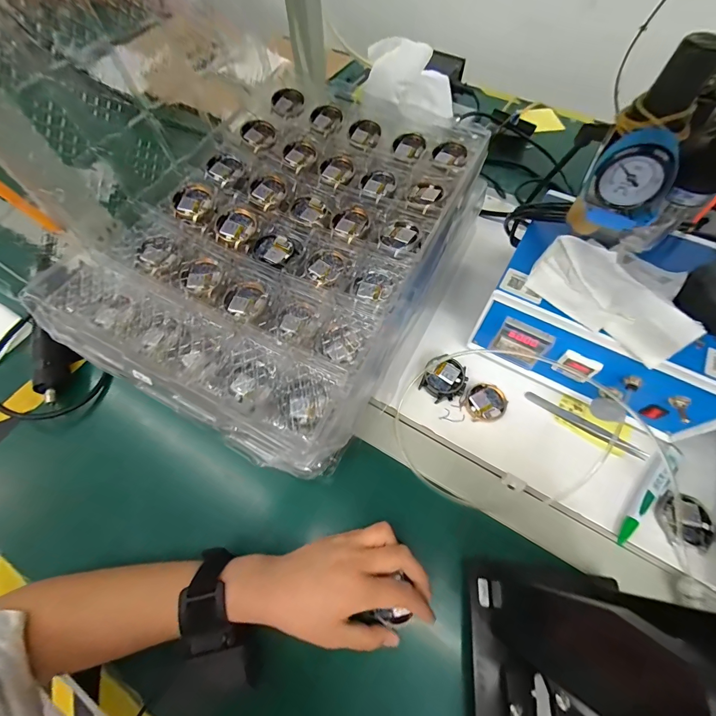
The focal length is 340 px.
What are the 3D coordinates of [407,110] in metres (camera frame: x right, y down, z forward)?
(0.085, -0.423, 0.581)

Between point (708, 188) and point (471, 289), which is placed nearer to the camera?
point (708, 188)

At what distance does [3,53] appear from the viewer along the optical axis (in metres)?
0.24

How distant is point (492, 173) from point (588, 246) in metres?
0.39

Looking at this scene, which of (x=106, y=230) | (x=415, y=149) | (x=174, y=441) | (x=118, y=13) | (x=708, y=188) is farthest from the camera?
(x=174, y=441)

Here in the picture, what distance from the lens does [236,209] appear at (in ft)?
1.23

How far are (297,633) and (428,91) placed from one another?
2.500 feet

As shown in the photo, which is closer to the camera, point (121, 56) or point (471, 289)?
point (121, 56)

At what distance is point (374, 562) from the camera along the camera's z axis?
0.946 feet

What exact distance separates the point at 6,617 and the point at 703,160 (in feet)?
1.98

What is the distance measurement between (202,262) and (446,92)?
54.3cm

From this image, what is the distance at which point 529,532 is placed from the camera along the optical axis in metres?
0.33

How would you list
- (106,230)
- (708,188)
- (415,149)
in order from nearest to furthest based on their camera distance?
(708,188) < (106,230) < (415,149)

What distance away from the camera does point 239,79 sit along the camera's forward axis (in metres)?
0.43

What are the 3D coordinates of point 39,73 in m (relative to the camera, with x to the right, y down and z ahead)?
(-0.249, -0.222, 0.265)

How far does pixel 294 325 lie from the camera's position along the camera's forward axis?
0.33 metres

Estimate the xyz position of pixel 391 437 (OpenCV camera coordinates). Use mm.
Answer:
(37, 89, 379)

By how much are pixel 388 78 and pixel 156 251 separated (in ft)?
1.56

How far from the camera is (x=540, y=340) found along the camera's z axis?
339mm

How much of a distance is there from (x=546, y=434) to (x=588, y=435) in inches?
1.72

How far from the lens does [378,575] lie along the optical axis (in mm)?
287

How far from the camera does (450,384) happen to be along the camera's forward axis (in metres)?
0.39

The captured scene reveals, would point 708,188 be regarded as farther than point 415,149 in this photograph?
No
